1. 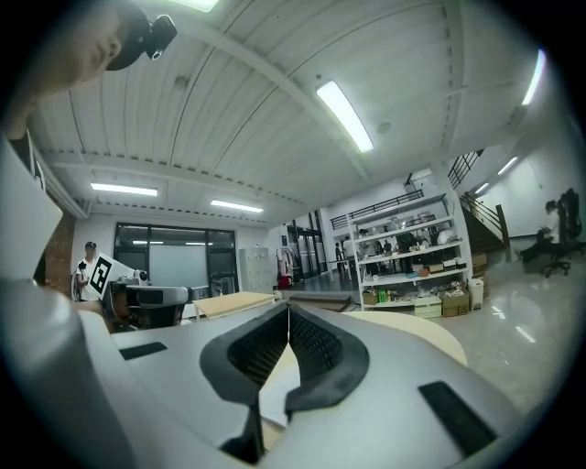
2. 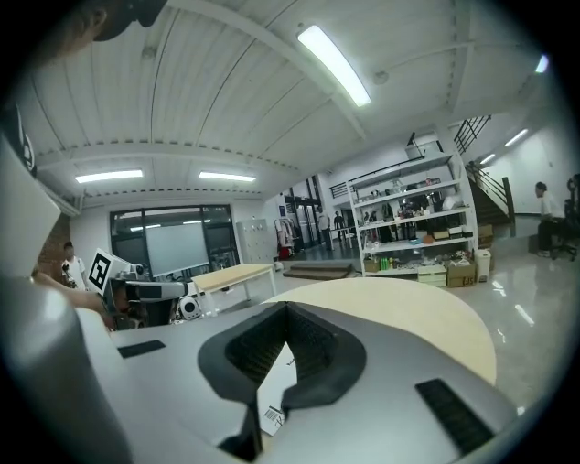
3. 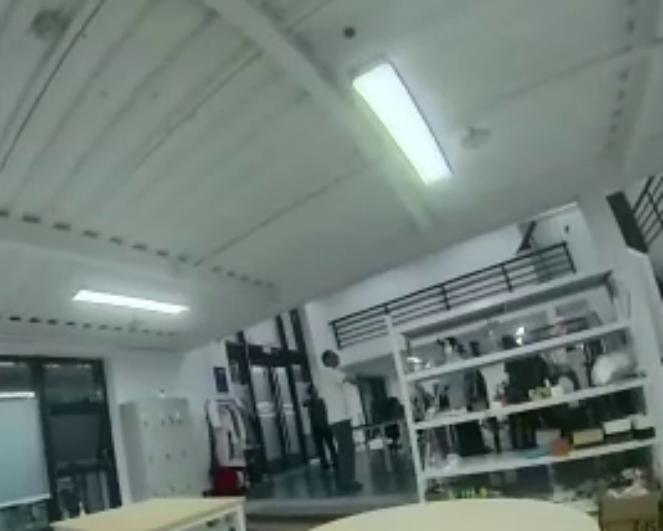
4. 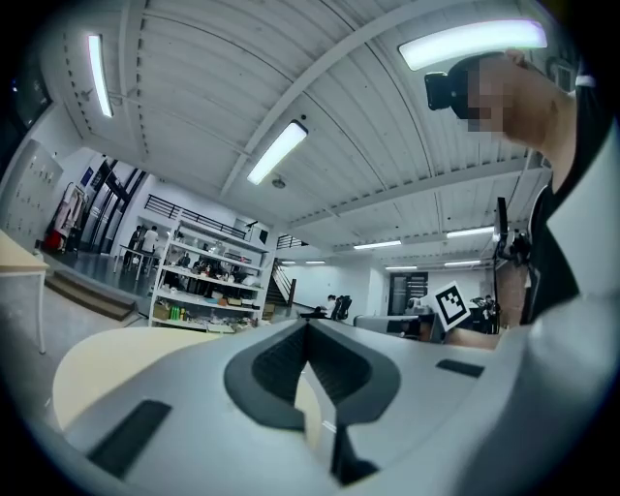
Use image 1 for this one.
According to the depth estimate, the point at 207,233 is 4.1 metres from the camera.
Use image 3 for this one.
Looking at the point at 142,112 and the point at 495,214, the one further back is the point at 495,214.
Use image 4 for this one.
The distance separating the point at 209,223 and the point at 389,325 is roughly 9.2 metres.
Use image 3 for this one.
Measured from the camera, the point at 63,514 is 2.9 metres away.
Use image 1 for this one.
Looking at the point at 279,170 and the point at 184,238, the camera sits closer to the point at 279,170.
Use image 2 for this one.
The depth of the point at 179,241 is 3.3 metres.
